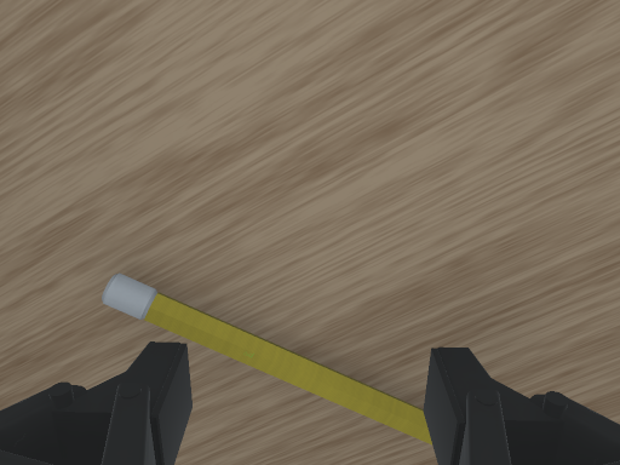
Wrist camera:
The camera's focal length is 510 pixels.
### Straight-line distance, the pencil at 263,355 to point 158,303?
roughly 3 cm

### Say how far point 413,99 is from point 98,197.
roughly 9 cm

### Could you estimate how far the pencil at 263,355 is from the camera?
roughly 15 cm

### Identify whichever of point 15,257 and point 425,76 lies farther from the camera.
point 15,257

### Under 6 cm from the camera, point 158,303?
nope

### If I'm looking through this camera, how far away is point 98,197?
roughly 14 cm

